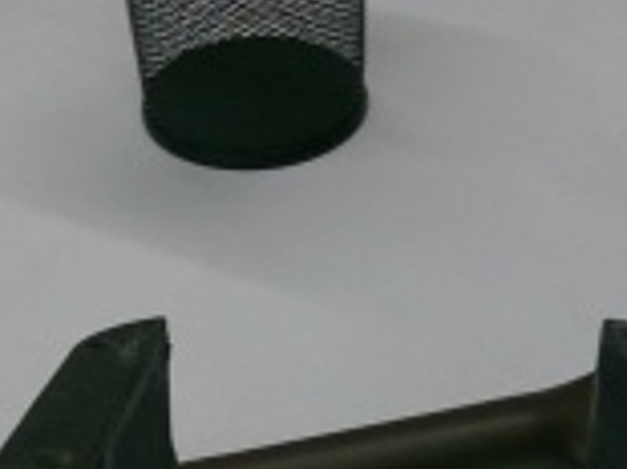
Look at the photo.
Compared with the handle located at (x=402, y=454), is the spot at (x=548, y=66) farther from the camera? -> yes
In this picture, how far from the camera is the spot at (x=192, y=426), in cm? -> 21.6 centimetres
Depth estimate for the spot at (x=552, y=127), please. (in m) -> 0.316 metres
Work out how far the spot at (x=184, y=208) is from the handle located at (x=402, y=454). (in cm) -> 12.8 centimetres
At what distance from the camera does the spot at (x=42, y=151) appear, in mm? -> 314 millimetres
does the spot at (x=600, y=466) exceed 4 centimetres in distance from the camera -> yes
